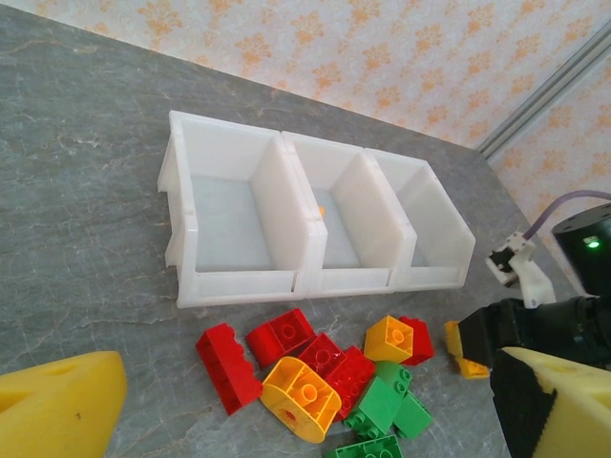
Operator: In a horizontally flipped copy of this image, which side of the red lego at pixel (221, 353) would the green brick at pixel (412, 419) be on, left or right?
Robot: left
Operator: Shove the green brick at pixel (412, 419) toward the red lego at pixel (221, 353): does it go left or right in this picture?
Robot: left
